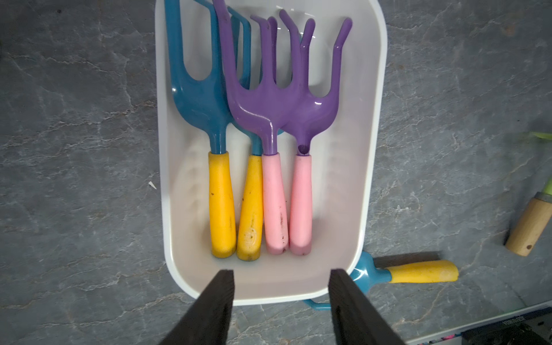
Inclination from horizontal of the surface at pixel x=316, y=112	12°
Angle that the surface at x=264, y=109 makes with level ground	13°
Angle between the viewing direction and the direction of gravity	14°
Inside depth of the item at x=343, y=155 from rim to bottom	6 centimetres
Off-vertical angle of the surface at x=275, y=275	9°
